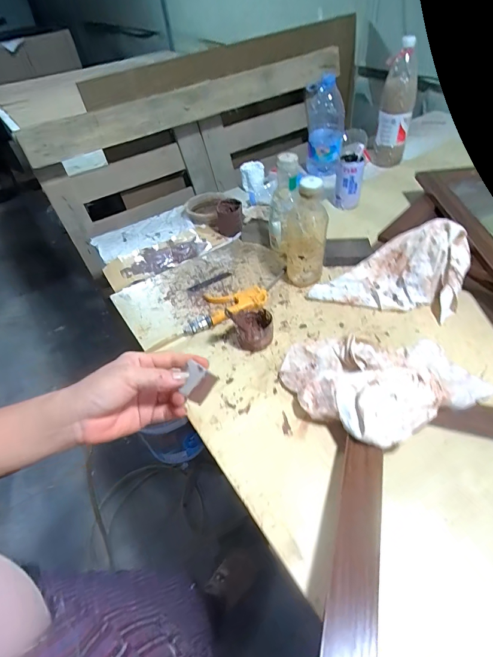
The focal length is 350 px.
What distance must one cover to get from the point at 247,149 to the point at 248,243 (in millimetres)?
680

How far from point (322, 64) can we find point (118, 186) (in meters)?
0.817

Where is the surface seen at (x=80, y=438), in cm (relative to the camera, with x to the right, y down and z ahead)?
(-15.6, 10.3, 33.2)

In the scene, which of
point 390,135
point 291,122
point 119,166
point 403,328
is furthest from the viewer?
point 291,122

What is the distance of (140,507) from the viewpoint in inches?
52.21

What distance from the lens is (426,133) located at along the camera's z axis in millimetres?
1256

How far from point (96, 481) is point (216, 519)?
51.5cm

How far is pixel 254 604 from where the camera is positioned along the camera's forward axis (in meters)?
1.026

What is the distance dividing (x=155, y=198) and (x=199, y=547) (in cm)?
124.6

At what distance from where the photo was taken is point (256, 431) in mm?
512

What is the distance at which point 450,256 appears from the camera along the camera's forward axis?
62.4 cm

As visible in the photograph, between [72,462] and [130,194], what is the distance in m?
1.089

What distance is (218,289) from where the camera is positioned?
28.94 inches

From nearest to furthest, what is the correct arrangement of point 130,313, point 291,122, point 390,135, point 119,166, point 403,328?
point 403,328
point 130,313
point 390,135
point 119,166
point 291,122

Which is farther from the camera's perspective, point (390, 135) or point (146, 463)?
point (146, 463)

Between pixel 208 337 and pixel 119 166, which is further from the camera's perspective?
pixel 119 166

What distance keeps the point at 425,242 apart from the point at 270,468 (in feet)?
1.615

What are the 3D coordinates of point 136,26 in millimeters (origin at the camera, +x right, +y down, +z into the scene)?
(-688, -1880, 2203)

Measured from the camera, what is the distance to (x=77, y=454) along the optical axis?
1.448 metres

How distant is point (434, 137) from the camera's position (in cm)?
123.1

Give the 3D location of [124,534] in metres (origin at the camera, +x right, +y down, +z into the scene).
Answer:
(-0.436, 0.739, 1.268)

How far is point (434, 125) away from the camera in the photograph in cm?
130.0

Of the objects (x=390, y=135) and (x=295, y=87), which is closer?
(x=390, y=135)
